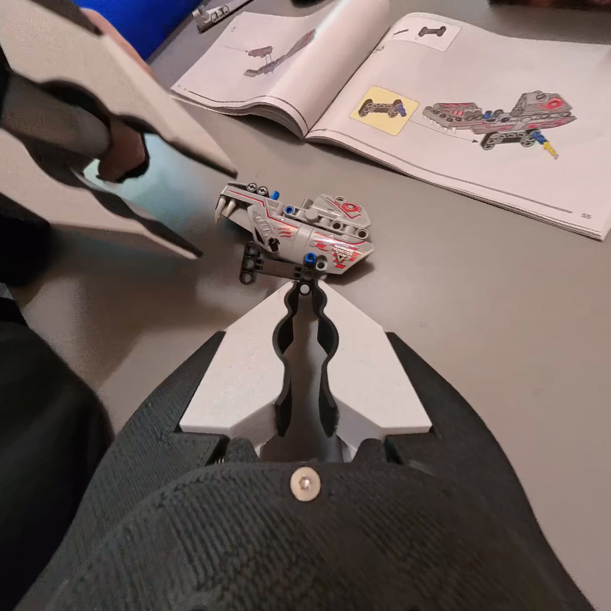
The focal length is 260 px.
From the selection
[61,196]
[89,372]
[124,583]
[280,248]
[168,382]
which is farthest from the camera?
[89,372]

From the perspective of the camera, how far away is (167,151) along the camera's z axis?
0.250 m

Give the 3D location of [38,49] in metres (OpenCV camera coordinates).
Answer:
(-0.103, -0.099, 0.099)

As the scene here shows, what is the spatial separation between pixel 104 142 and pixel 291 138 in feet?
0.424

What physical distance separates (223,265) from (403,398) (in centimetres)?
15.7

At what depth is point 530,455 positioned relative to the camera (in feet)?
0.365

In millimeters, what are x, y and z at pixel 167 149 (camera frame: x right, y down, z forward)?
(-135, -153, 251)

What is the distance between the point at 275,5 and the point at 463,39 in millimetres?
219

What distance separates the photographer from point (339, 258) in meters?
0.149

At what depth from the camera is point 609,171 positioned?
13.7cm

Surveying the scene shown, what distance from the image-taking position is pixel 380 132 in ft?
0.588

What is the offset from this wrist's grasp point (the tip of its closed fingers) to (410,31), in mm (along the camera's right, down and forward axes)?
(79, -193, 41)

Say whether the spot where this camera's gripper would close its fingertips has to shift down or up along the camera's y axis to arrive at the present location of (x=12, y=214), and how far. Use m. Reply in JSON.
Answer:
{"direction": "up", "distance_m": 0.026}

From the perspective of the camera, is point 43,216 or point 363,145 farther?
point 363,145

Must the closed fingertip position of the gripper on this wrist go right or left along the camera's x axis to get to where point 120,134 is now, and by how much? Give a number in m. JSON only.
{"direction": "left", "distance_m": 0.117}

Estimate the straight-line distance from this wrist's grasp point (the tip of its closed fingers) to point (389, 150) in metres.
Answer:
0.110

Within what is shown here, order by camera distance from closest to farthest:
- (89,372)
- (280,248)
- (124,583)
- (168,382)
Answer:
(124,583), (168,382), (280,248), (89,372)

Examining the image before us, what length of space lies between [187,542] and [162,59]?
45.6 centimetres

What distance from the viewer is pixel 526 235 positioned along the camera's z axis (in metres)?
0.140

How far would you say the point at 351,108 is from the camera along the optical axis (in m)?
0.189

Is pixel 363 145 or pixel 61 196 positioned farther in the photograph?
pixel 363 145

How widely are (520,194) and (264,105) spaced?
7.40 inches

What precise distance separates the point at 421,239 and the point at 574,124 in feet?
0.360

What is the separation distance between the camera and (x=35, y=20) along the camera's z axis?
0.096 meters

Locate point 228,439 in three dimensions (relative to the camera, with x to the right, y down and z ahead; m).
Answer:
(-0.019, 0.032, 0.062)

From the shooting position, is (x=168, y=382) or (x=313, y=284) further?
(x=313, y=284)

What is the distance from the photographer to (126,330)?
19.5 cm
